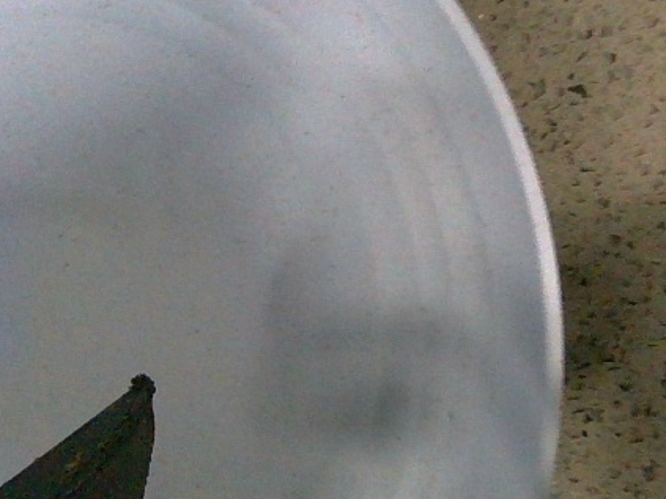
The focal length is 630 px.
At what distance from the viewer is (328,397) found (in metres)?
0.123

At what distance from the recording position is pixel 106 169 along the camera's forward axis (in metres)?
0.132

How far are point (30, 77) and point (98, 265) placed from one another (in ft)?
0.145

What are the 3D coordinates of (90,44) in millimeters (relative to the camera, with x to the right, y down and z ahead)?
(-52, -44, 137)

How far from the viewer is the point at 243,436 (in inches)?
4.92

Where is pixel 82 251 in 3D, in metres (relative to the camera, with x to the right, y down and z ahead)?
(-0.052, 0.000, 0.131)

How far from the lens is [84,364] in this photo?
130 millimetres

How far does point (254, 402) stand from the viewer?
0.126 meters

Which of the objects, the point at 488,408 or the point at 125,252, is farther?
the point at 125,252

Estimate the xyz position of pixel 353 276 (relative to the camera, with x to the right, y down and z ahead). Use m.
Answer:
(0.004, 0.005, 0.125)

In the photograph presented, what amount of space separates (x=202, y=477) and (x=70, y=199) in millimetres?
63

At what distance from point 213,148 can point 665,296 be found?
0.319ft

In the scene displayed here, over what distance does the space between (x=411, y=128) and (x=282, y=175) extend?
0.028 meters

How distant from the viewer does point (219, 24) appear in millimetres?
132

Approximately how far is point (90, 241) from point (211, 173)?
0.029 m

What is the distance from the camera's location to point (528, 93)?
0.434 feet

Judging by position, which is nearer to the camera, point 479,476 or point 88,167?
point 479,476

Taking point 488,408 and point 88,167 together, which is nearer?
point 488,408

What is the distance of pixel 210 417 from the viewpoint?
0.416 ft

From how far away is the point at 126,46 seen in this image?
0.447 ft

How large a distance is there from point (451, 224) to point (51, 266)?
0.270ft
